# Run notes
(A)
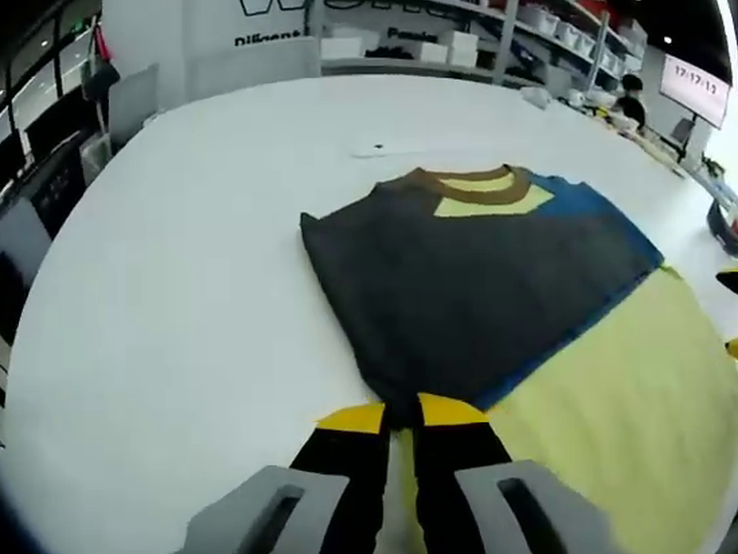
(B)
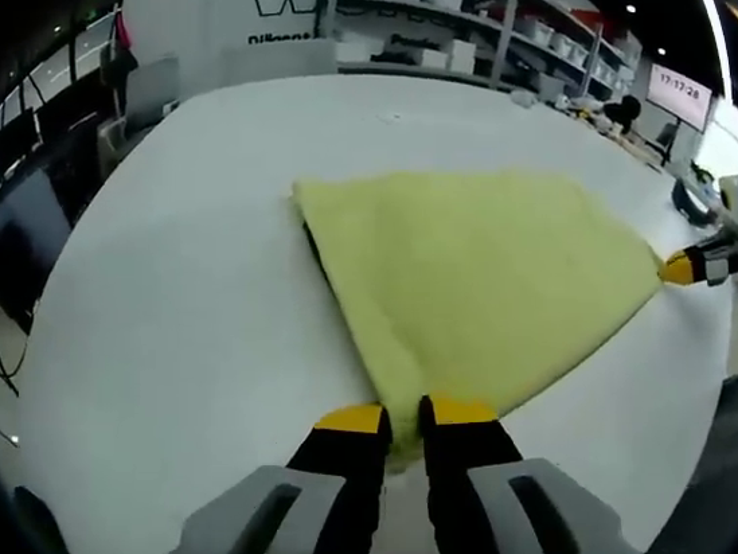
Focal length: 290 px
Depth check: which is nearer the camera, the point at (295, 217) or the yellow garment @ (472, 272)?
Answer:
The yellow garment @ (472, 272), by the look of it.
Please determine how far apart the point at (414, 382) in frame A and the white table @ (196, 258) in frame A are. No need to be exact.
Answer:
About 0.17 m, straight-line.
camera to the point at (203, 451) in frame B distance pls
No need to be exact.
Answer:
0.10 m.
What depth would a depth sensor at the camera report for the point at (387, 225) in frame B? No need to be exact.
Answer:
The point at (387, 225) in frame B sits about 0.21 m away.
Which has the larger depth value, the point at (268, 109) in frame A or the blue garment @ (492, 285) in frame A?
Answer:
The point at (268, 109) in frame A is the farther one.
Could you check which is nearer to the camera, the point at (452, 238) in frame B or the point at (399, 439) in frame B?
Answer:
The nearer one is the point at (399, 439) in frame B.
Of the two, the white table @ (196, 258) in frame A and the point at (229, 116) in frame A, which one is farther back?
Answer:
The more distant is the point at (229, 116) in frame A.
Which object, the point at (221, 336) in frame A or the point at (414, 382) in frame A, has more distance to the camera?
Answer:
The farther one is the point at (221, 336) in frame A.
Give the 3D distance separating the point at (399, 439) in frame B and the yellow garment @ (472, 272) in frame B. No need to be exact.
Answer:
Estimated: 0.12 m.
